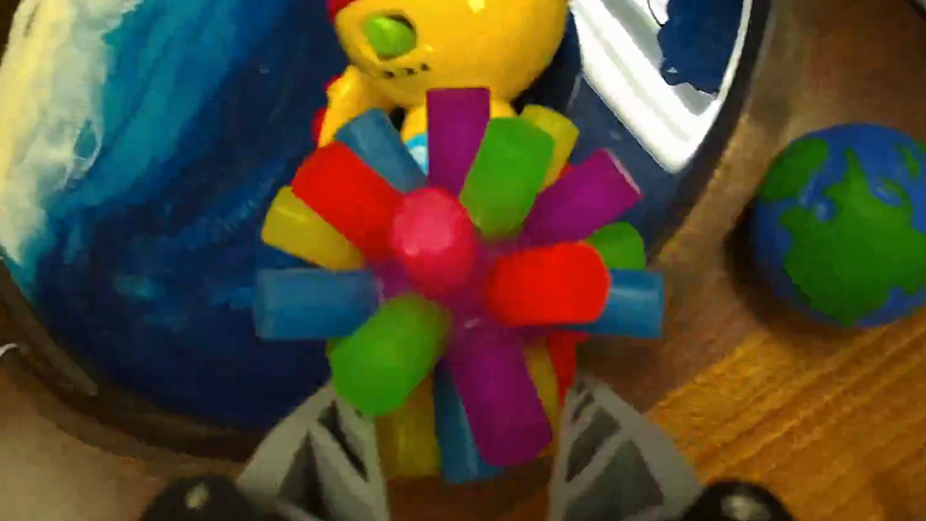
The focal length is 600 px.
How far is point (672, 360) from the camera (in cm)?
22.3
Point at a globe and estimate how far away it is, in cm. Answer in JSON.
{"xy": [857, 214], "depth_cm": 15.4}
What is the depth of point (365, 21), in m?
0.167
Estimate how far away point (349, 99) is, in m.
0.205
